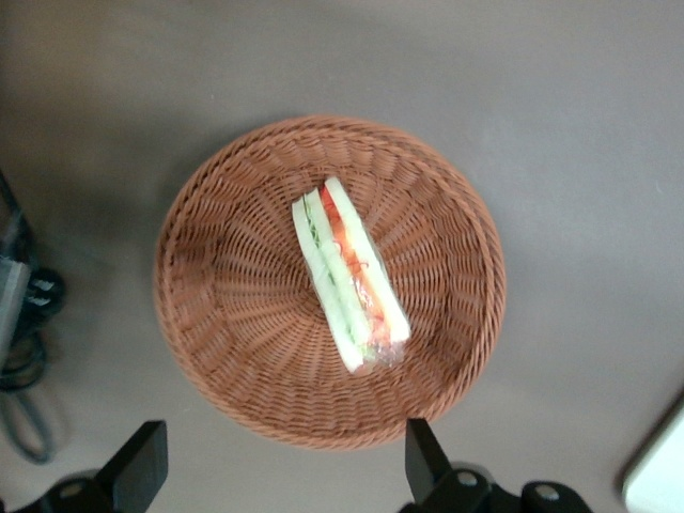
the basket at (x=243, y=321) span across (millimeters) = 288
camera-to-basket at (x=243, y=321) distance (millimeters) = 399
